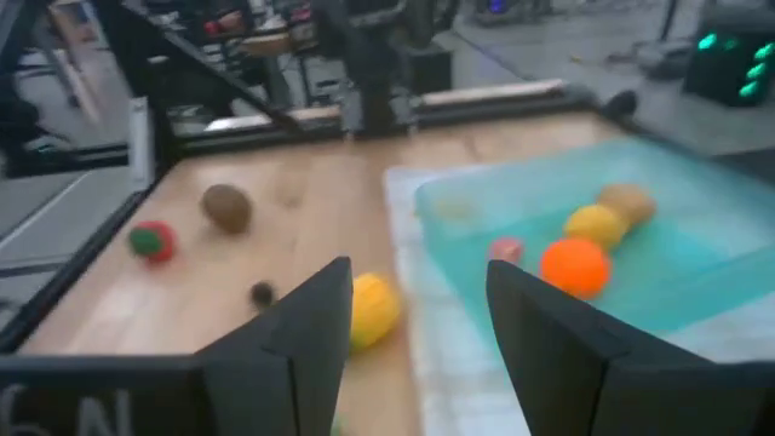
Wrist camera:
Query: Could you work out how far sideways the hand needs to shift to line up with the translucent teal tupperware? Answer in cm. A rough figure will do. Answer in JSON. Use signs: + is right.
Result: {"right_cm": 27}
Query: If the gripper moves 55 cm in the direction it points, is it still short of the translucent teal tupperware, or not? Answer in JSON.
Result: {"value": false}
